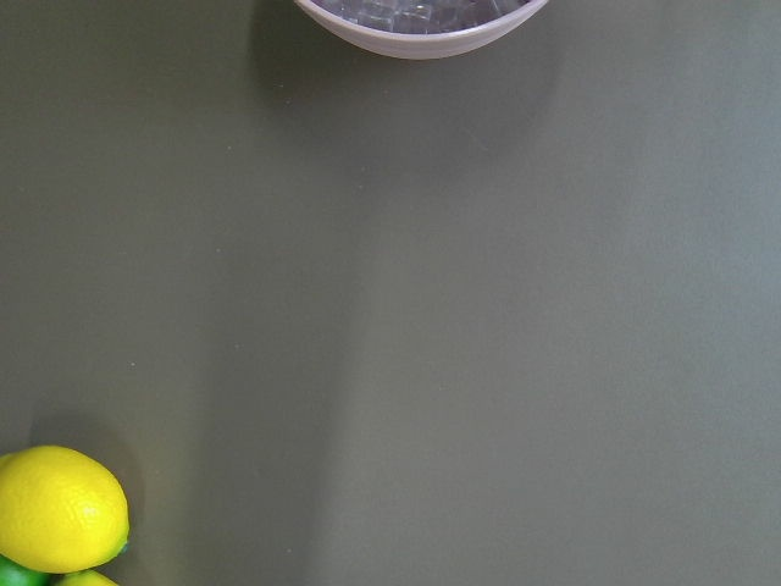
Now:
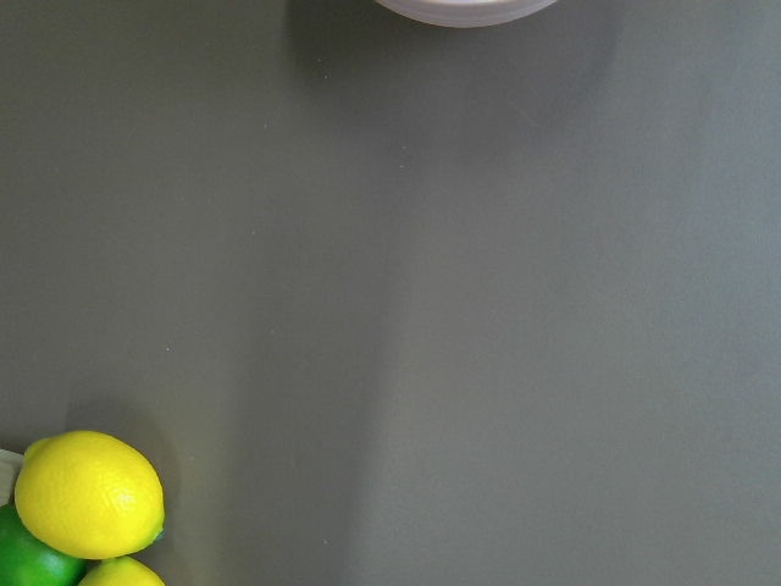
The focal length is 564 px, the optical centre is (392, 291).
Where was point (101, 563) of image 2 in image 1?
[65, 577]
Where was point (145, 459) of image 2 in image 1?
[110, 472]
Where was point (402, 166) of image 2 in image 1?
[361, 187]
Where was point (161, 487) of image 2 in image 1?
[126, 500]
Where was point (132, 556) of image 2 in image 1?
[96, 569]
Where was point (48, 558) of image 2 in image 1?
[10, 574]
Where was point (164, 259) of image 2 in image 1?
[129, 276]
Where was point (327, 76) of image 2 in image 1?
[289, 101]
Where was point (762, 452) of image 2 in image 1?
[697, 453]
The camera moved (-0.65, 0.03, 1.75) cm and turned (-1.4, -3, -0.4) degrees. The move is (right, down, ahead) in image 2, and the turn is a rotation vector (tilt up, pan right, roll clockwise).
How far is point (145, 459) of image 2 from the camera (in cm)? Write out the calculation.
Match in image 1: (110, 472)
Lens distortion: small
Without the rotation = (110, 472) rotated by (1.4, 3, 0.4) degrees = (147, 451)
Disparity in y = 451 - 459 = -8 px, too small to triangulate
Estimated depth ≈ 36.0 cm
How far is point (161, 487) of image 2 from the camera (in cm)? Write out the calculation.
Match in image 1: (126, 500)
Lens distortion: small
Without the rotation = (126, 500) rotated by (1.4, 3, 0.4) degrees = (162, 478)
Disparity in y = 478 - 487 = -9 px, too small to triangulate
Estimated depth ≈ 36.1 cm
